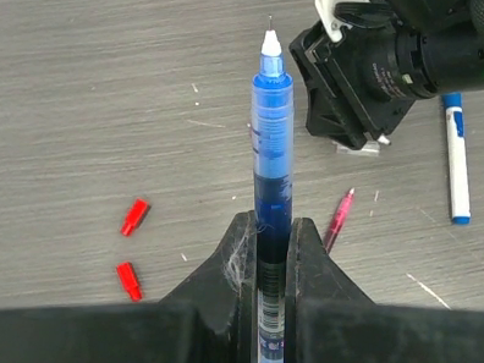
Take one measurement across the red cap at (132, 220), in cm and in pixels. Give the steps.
Physical span ~ 3.4 cm
Edges: (124, 235), (143, 201)
Span in the image = sqrt((143 - 124)**2 + (235 - 201)**2) = 39 px
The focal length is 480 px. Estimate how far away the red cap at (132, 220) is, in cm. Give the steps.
Depth = focal length * physical span / span in the image = 480 * 3.4 / 39 = 41.8 cm
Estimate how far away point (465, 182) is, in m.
0.436
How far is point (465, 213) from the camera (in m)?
0.424
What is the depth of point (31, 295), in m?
0.411
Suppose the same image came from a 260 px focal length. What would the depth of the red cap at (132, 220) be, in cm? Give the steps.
Depth = focal length * physical span / span in the image = 260 * 3.4 / 39 = 22.7 cm
